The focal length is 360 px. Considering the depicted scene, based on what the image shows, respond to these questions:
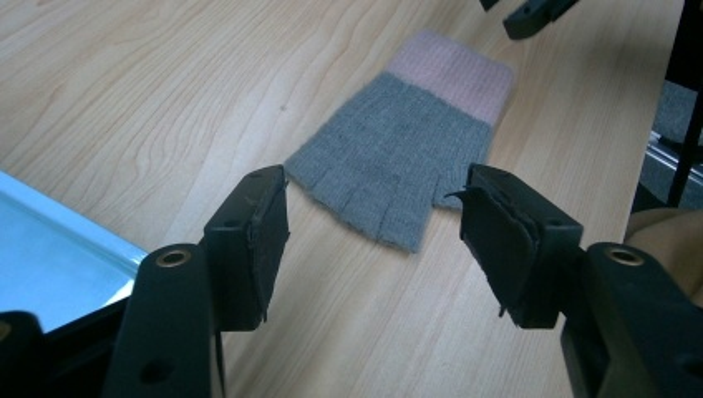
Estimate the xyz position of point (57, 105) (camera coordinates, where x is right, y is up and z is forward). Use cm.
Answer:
(-17.9, 5.7, 21.7)

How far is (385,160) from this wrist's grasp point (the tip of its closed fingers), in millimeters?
123

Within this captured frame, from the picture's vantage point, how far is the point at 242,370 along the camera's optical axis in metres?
0.175

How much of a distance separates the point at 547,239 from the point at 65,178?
0.782 feet

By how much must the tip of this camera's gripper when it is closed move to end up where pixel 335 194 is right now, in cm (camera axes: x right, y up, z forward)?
(-1.4, -0.2, 10.7)

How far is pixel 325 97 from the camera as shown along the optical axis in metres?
0.245

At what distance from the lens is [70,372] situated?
6.1 centimetres

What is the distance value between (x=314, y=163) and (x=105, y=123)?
0.129m

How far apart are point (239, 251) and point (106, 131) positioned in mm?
192

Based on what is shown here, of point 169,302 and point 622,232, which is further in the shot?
point 622,232

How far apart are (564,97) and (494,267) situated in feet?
0.798

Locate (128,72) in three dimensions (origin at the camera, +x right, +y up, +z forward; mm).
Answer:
(-145, 83, 232)

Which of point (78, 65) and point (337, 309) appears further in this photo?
point (78, 65)

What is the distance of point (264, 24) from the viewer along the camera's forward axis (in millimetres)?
263

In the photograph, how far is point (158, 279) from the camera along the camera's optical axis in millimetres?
66

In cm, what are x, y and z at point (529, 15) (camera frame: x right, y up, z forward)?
(9.2, 9.5, 18.4)

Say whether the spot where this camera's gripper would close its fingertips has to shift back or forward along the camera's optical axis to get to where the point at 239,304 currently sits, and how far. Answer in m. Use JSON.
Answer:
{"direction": "back", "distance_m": 0.028}

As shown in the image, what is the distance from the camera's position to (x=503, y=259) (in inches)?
3.39

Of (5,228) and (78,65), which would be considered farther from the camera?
(78,65)

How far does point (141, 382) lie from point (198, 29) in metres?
0.264

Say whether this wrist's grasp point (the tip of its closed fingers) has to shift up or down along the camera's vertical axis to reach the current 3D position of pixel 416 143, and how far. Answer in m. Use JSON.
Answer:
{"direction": "up", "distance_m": 0.032}

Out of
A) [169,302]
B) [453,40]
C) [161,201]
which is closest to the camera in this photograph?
[169,302]

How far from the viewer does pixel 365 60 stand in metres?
0.261

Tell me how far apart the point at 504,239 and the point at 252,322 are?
0.062 meters

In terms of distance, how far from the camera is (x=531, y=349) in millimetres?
198

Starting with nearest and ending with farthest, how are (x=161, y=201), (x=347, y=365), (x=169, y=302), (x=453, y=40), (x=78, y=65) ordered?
(x=169, y=302) → (x=347, y=365) → (x=161, y=201) → (x=78, y=65) → (x=453, y=40)

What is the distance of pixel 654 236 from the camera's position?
0.269m
